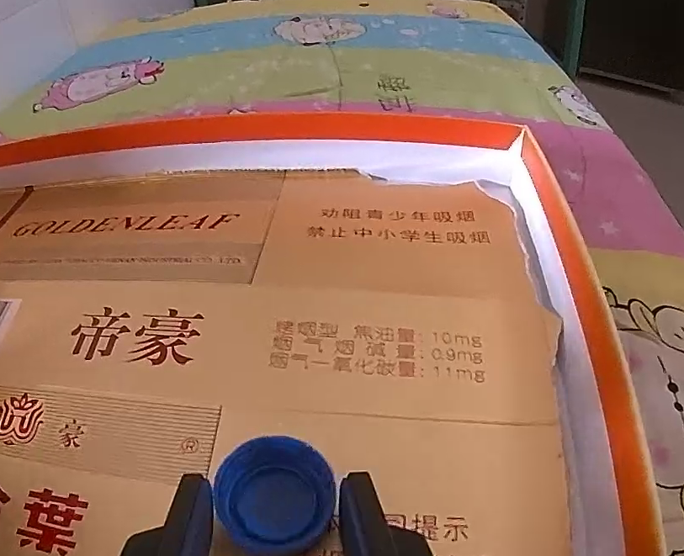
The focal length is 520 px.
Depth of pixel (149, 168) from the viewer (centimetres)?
About 24.7 cm
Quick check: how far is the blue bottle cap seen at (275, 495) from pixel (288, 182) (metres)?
About 0.156 m
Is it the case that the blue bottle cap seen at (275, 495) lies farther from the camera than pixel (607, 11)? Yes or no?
No
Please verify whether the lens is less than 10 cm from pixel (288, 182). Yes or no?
No
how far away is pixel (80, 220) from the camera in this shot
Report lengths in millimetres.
About 226 mm
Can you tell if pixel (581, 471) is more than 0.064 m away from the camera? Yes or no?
Yes
